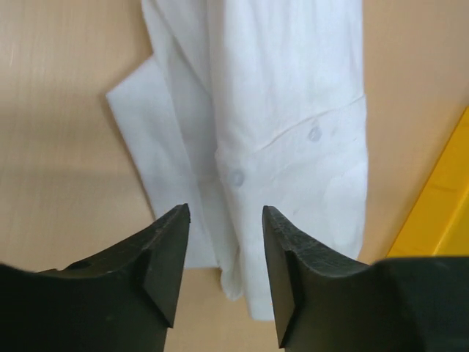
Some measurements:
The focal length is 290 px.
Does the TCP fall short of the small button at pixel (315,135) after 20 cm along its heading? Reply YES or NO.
NO
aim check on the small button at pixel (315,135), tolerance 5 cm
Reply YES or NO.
NO
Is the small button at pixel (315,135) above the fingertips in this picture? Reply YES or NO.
YES
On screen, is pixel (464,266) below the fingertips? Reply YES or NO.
YES
